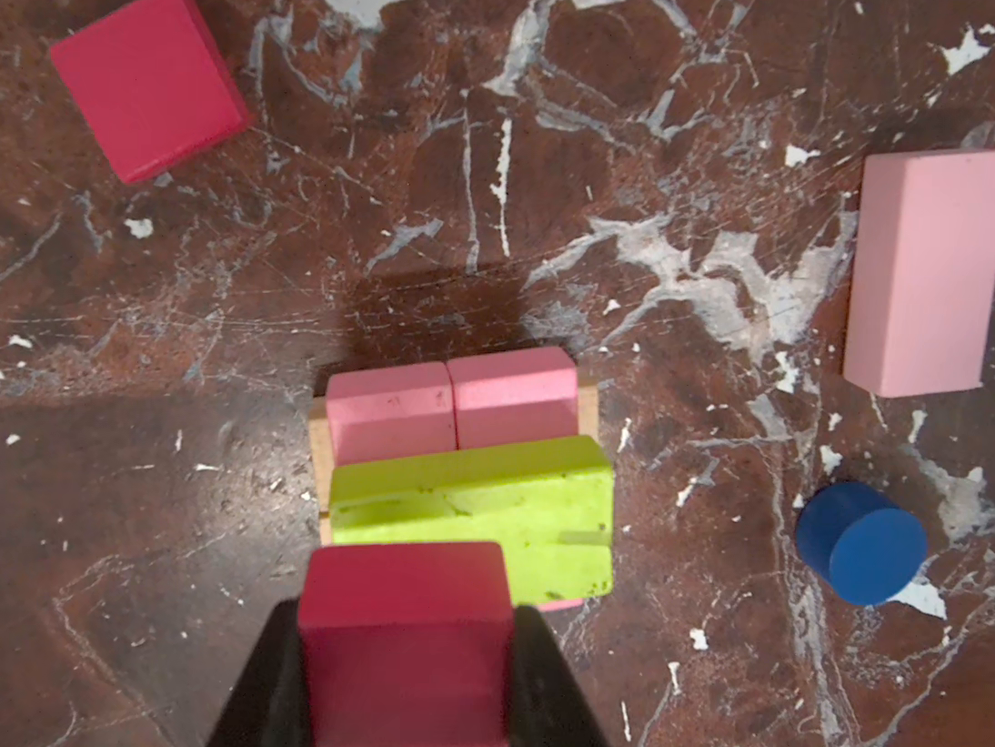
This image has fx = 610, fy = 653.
(1) To reach the red cube at (407, 660), does the loose pink bar at (926, 271) need to go left or right, judging by the image? Answer in JSON.
Solution: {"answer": "left"}
(2) How should the gripper move sideways to get away from the lime-green bar at (471, 519): to the left or to the right? Answer in JSON.
Solution: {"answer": "left"}
(3) Within the camera frame, is the loose pink bar at (926, 271) situated up or down from the lime-green bar at (471, 519)? Answer in JSON.
Solution: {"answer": "up"}
(4) In the image, does the loose pink bar at (926, 271) appear up or down from the red cube at (407, 660)? Answer in JSON.
Solution: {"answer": "up"}
